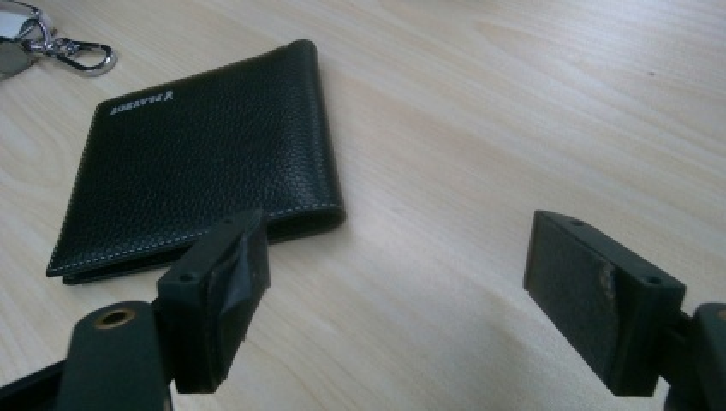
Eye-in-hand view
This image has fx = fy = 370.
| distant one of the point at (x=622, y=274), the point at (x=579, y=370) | point at (x=579, y=370) |
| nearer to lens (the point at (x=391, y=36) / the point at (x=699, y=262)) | point at (x=699, y=262) |
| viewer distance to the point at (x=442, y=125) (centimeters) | 16 |
